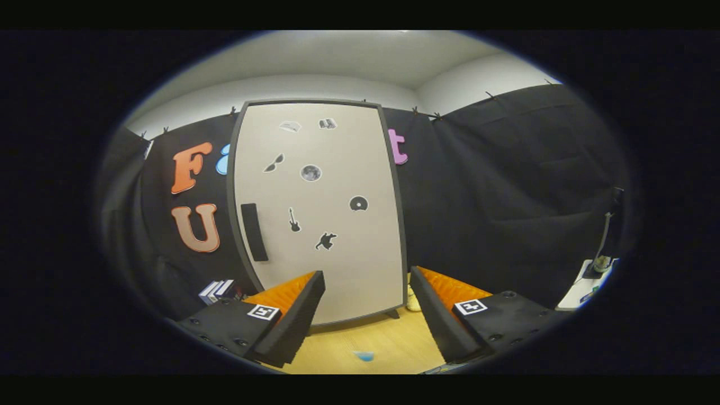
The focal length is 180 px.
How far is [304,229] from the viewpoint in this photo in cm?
37.0

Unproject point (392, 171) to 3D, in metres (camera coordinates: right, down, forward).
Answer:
(0.073, -0.113, 0.468)

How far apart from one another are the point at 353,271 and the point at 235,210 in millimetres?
305

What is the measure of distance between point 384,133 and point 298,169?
266 mm

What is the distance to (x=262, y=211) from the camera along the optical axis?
335mm

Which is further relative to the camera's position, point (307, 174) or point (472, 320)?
point (307, 174)

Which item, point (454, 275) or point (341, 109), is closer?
point (341, 109)

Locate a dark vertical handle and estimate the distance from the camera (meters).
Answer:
(254, 232), 0.303 meters

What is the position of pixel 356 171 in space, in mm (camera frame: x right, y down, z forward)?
(-17, -103, 428)

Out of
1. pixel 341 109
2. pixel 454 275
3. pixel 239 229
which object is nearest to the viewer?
pixel 239 229

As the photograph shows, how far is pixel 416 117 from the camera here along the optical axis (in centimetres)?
129.3

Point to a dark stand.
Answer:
[596,273]

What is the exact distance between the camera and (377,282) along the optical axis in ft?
1.44

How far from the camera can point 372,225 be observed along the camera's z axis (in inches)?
17.21

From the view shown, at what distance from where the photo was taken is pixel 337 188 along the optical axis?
0.41m

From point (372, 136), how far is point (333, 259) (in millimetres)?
364

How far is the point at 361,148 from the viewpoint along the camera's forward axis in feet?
1.44

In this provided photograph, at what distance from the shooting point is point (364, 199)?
43.2cm

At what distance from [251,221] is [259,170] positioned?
4.94 inches

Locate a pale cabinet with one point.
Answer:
(320, 225)
